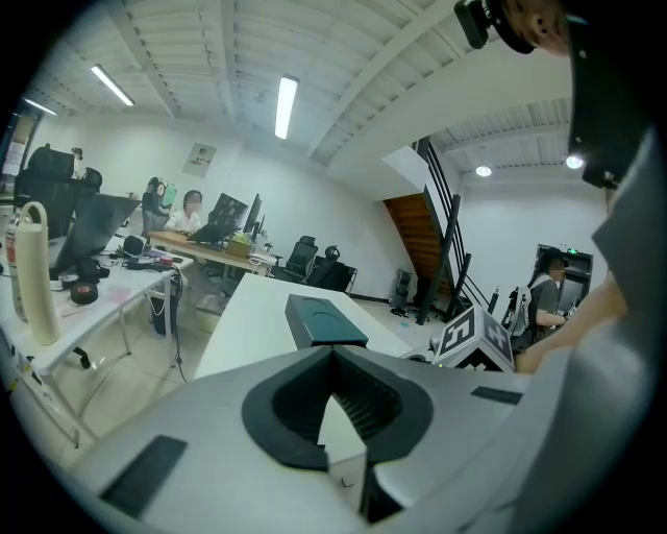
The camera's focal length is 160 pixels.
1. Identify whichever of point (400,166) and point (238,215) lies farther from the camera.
point (400,166)
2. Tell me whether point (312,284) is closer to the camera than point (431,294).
yes
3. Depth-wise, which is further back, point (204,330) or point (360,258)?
point (360,258)
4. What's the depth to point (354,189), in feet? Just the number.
13.0
